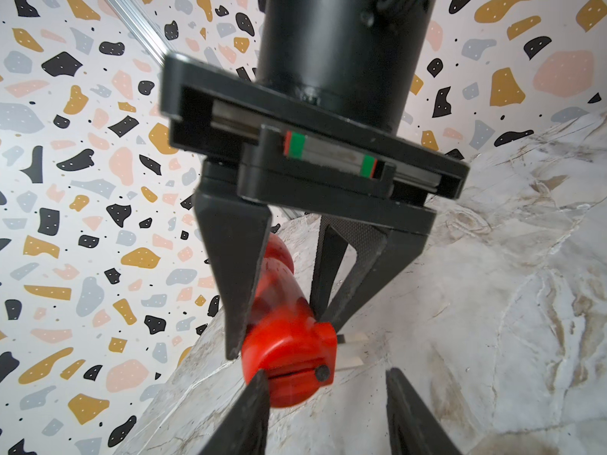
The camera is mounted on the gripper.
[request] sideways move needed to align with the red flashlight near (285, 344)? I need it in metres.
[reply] left 0.015
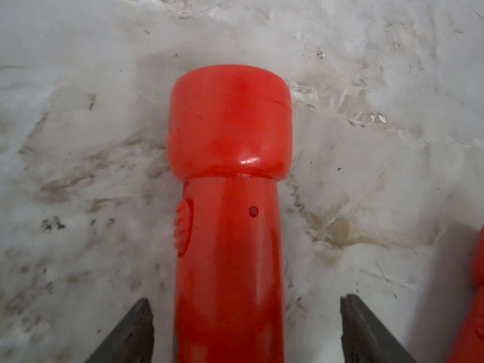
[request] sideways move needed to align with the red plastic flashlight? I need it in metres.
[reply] left 0.005
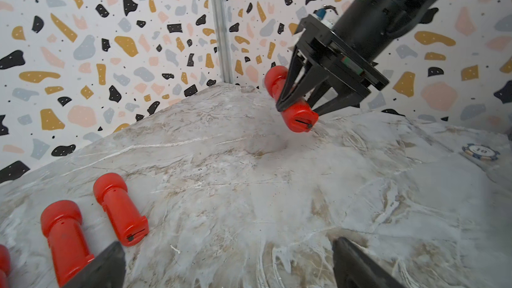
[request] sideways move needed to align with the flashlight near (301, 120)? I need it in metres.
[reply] right 0.092
